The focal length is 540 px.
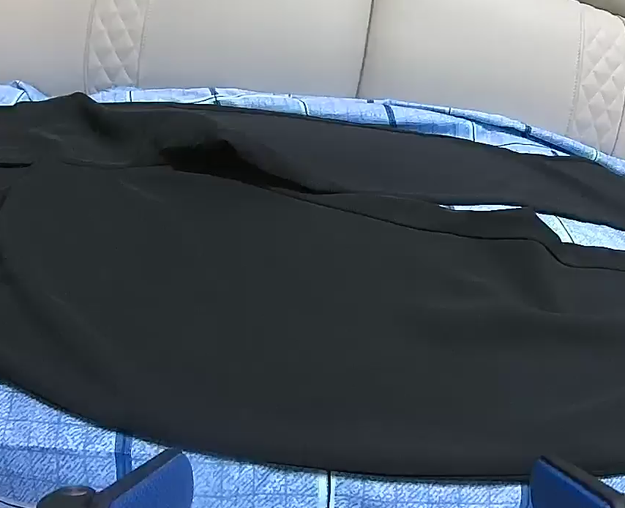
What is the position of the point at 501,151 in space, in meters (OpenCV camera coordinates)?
(0.205, -0.117, 0.576)

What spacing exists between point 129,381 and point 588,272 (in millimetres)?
320

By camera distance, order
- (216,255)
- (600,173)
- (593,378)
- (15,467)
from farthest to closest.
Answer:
(600,173), (216,255), (593,378), (15,467)

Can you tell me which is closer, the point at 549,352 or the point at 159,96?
the point at 549,352

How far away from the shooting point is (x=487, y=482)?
0.814 ft

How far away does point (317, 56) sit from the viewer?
27.56 inches

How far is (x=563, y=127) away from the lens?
0.687m

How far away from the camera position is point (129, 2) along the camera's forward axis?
0.670 m

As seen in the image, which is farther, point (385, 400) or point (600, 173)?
point (600, 173)

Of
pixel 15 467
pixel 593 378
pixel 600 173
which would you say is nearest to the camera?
pixel 15 467

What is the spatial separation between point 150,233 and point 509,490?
0.269m

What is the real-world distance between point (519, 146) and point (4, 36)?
743 millimetres

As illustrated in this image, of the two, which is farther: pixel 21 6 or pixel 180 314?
pixel 21 6

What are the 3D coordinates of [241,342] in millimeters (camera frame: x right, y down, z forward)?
(-39, 47, 293)

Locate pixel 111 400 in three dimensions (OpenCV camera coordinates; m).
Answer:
(-0.104, 0.071, 0.260)

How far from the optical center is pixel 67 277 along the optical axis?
0.325 m

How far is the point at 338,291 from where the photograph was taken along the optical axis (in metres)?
0.328

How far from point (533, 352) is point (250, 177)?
0.793ft

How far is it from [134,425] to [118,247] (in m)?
0.134

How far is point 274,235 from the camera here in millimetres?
364

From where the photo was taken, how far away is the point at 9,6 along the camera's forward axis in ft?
2.214

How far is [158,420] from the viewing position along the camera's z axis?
25.3 cm

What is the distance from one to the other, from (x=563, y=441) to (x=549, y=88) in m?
0.566
